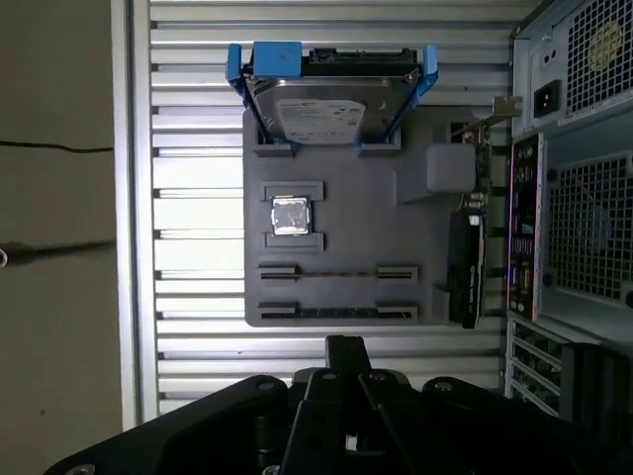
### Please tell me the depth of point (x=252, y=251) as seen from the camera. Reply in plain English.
By my estimate, point (x=252, y=251) is 37 centimeters from the camera.

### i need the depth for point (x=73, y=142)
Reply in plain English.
Point (x=73, y=142) has a depth from the camera of 116 centimeters.

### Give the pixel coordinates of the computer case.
(x=584, y=198)

